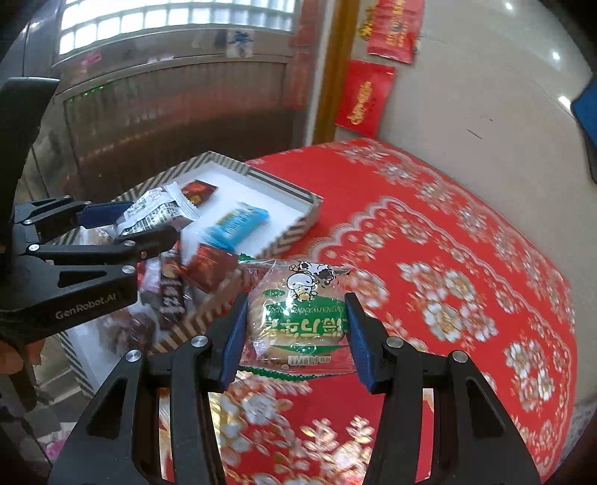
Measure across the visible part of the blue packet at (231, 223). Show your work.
Physical size ≈ 3.4 cm
Opposite edges: (224, 216), (246, 236)
Size in the image = √((246 - 224)² + (236 - 216)²) = 30 px
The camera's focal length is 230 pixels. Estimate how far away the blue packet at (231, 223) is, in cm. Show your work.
Depth = focal length · physical size / size in the image = 230 · 3.4 / 30 = 26.1 cm
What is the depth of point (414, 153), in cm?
59.4
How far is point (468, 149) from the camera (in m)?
0.465
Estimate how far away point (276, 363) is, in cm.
8.9
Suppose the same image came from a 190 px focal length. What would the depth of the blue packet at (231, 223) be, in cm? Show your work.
Depth = focal length · physical size / size in the image = 190 · 3.4 / 30 = 21.5 cm
